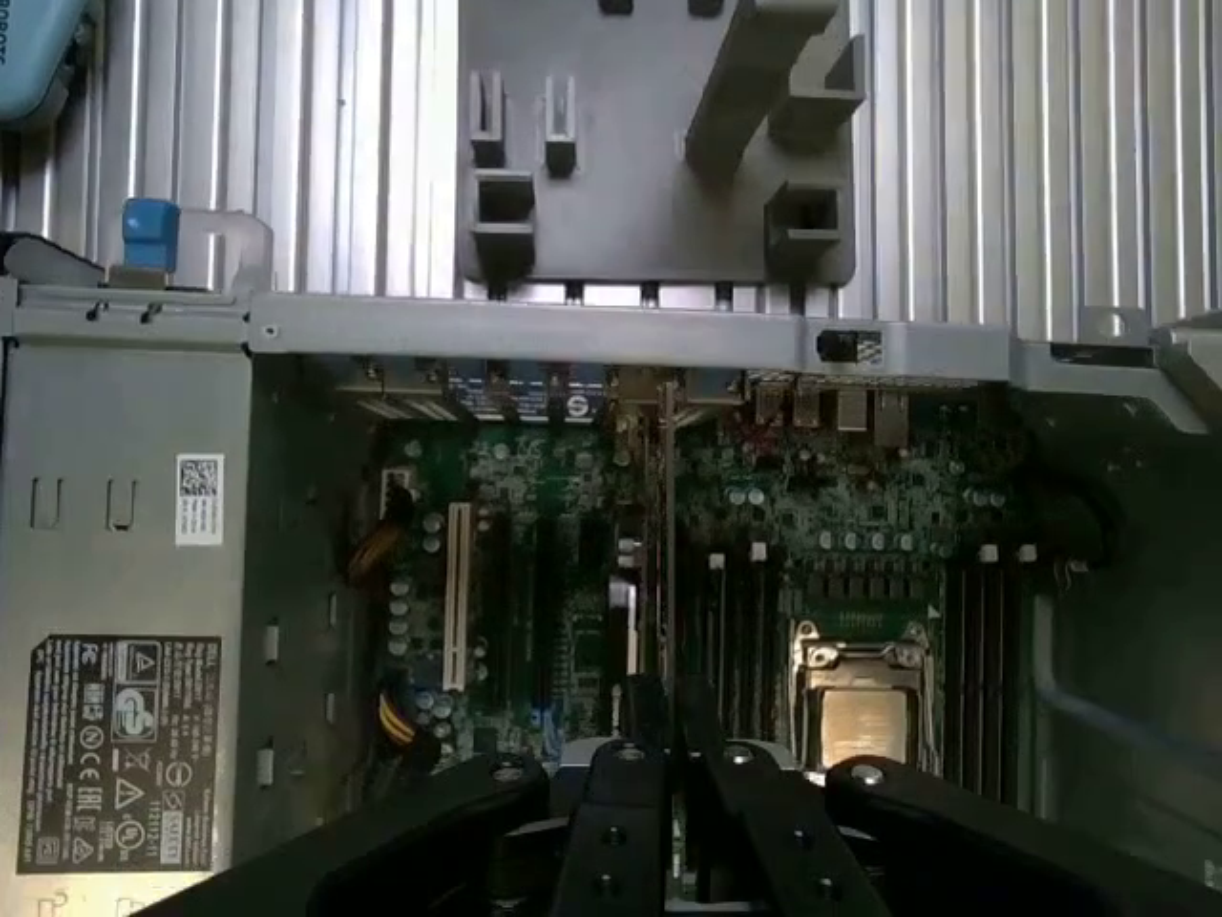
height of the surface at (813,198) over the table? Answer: Its height is 1.4 in.
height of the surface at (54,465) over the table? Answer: Its height is 6.4 in.
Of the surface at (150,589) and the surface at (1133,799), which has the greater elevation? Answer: It's the surface at (150,589).
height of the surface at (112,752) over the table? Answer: Its height is 6.4 in.
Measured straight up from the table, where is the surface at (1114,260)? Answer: Its height is 0.0 in.
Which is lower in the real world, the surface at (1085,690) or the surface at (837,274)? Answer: It's the surface at (837,274).
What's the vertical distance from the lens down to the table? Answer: It's 15.0 in up.
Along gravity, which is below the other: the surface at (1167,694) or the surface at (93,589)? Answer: It's the surface at (1167,694).
